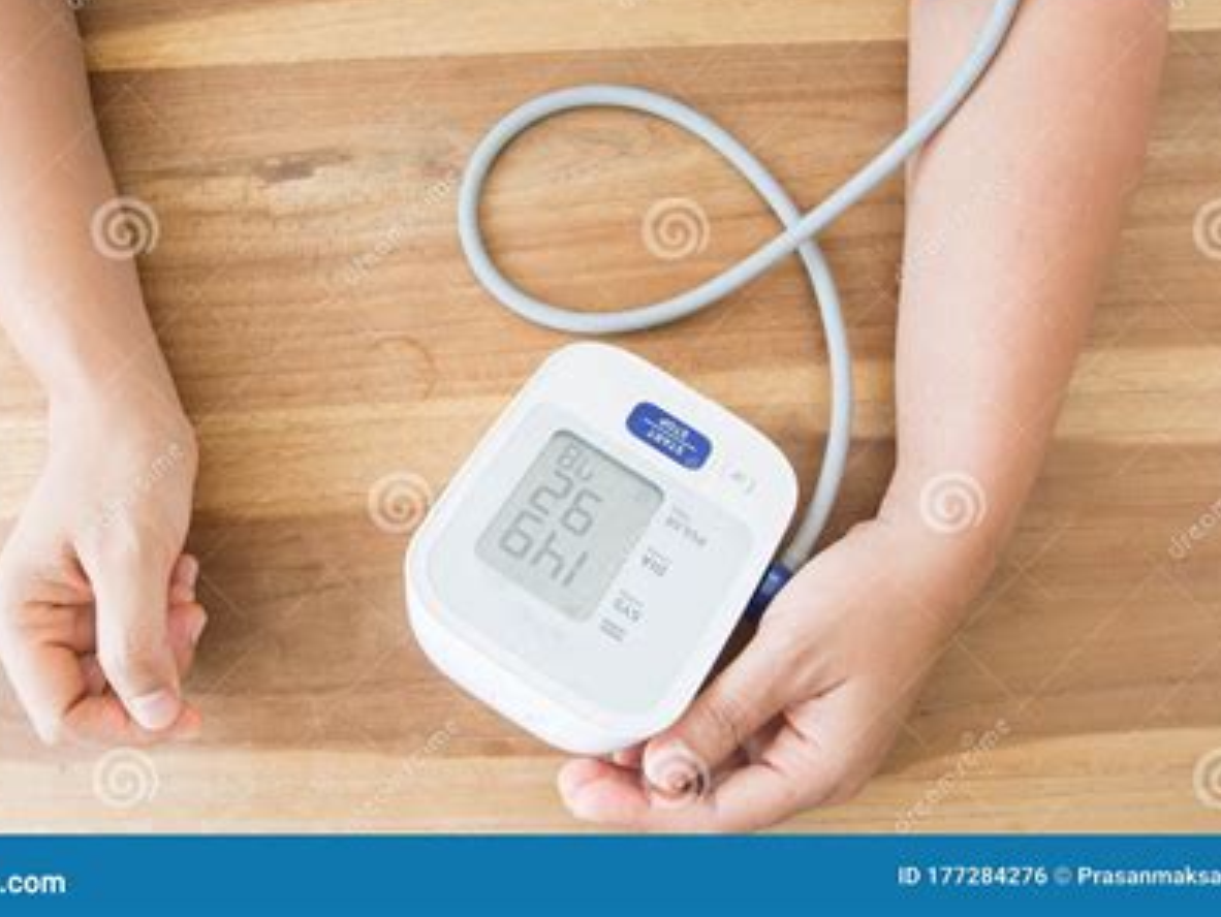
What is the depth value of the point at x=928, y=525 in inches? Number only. 28.8
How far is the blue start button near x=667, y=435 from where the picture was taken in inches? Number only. 28.7
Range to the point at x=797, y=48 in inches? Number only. 31.5
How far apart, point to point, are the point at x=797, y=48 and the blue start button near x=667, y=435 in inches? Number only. 6.4
